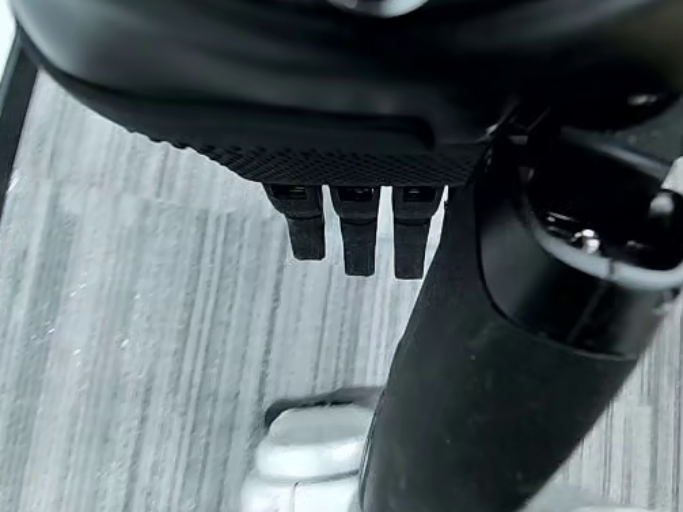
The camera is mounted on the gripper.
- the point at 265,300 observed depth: 0.563 metres.
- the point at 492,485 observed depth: 0.067 metres.
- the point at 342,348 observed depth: 0.568 metres.
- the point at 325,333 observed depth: 0.567 metres.
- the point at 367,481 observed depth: 0.099 metres.
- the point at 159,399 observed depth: 0.532 metres.
